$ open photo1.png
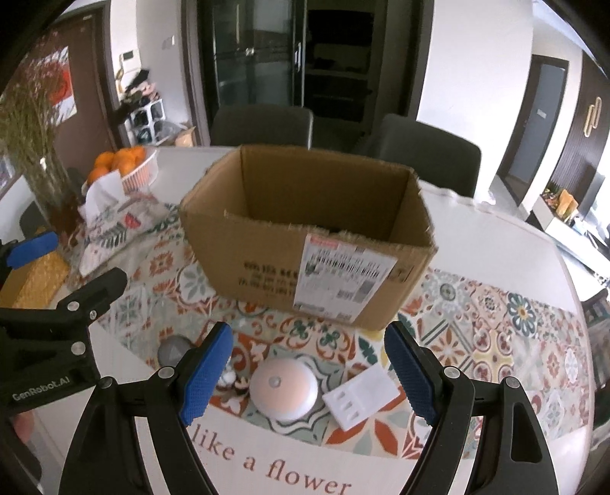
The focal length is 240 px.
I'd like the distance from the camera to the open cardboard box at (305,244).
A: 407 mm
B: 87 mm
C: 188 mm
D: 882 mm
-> C
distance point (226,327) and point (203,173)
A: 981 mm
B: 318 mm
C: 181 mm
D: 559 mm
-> D
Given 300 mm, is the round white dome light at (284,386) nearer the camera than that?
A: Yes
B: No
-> A
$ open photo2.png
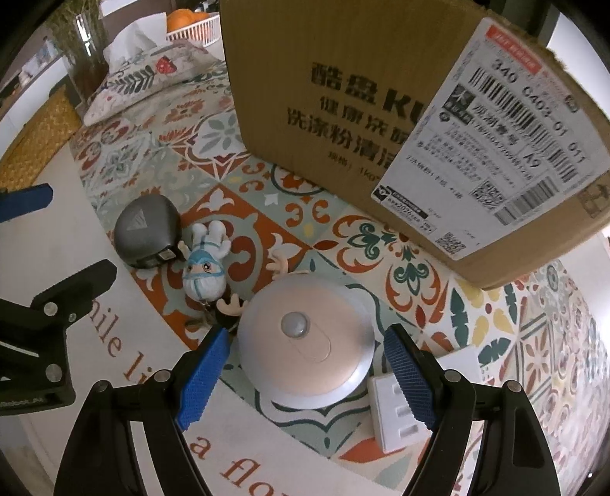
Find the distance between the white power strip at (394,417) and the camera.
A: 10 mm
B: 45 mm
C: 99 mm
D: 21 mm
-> C
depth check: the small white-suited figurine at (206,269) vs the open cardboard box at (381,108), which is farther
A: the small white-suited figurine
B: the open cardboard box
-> A
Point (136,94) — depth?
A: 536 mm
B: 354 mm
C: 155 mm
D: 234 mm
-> D
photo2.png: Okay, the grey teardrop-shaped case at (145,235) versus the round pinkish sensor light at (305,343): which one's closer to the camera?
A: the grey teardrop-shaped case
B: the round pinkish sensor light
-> B
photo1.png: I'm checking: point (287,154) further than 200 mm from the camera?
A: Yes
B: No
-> A
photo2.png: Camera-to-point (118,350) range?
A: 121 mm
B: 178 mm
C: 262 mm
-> A
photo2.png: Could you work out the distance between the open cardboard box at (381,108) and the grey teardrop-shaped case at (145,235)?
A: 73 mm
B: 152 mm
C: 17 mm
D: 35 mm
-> B
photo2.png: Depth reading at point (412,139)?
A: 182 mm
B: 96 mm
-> B
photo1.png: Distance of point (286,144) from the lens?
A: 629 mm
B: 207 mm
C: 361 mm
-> A
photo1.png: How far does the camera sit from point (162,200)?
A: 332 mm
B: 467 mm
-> B
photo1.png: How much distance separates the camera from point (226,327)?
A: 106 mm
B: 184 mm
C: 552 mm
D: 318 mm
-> A
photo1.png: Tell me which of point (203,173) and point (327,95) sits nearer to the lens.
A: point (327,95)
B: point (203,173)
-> B
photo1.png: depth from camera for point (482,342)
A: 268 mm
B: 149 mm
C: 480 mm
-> A
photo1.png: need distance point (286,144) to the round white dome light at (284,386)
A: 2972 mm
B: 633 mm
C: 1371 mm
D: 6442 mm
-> B
